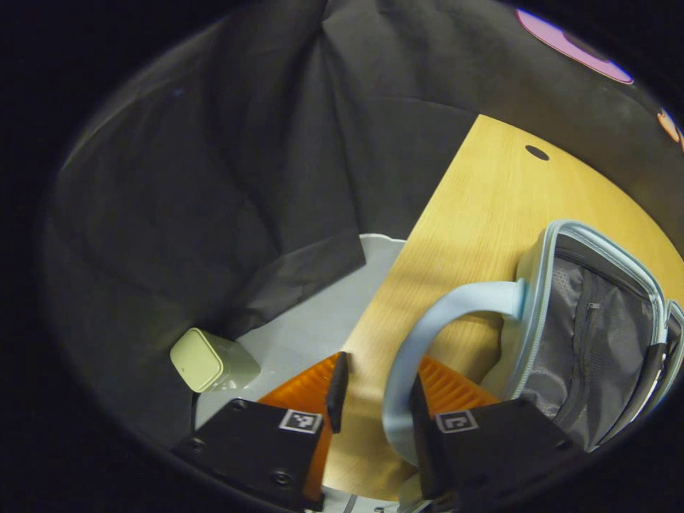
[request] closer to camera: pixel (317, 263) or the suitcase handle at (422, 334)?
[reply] The suitcase handle at (422, 334)
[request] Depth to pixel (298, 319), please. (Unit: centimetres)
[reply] 80.3 cm
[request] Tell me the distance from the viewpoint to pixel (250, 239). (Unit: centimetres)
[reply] 57.1 cm
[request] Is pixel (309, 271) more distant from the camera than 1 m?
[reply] No
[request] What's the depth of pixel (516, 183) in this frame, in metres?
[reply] 0.244 m
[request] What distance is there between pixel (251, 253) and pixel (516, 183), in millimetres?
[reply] 625 mm
